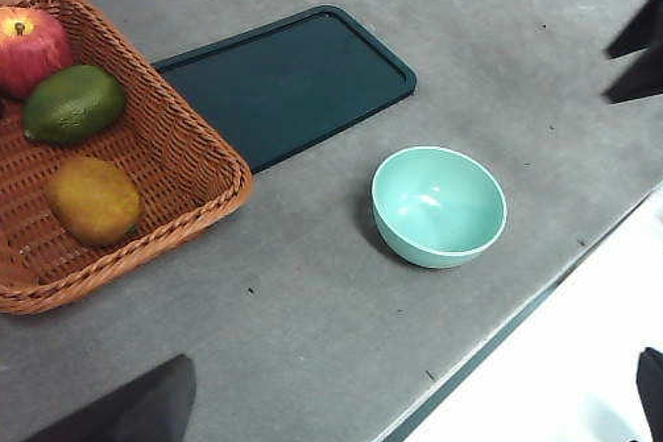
[request] quick check: the dark flat plate or the yellowish fruit closer to cam?
[reply] the yellowish fruit
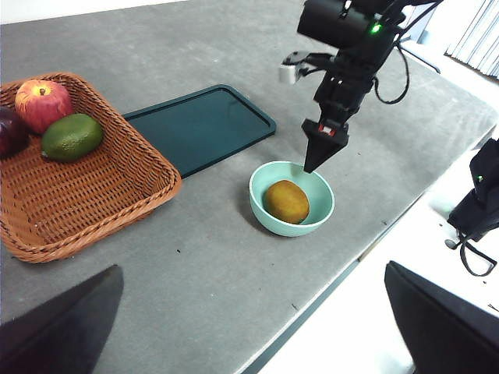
[request] quick check: the dark green rectangular plate or the mint-teal bowl closer to cam?
[reply] the mint-teal bowl
